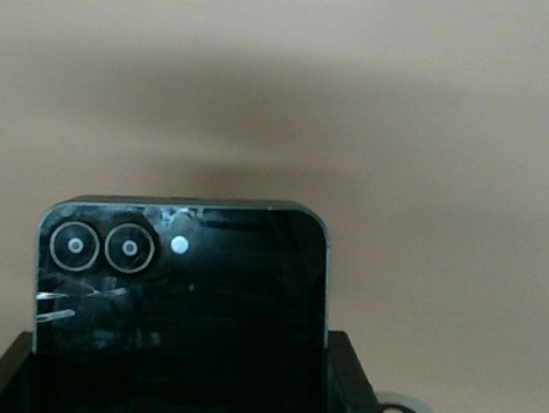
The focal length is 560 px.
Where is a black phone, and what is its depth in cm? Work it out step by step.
Pixel: (181, 314)
Opposite edges: (35, 338), (325, 343)
Size in the image = √((325 − 35)² + (343 − 338)²) = 290 px
Real size ≈ 7.1 cm
Distance = focal length × real size / size in the image = 560 × 7.1 / 290 = 13.7 cm
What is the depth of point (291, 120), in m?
0.250
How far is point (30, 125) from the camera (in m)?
0.262
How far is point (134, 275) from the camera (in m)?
0.138
